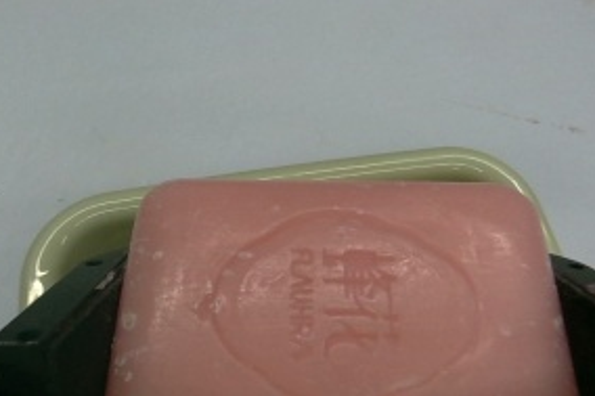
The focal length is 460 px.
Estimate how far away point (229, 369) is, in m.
0.07
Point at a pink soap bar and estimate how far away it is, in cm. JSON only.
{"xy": [340, 344], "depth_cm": 7.0}
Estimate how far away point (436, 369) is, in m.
0.07
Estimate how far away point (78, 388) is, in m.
0.07
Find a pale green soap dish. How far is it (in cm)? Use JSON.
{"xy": [86, 231], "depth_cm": 10.4}
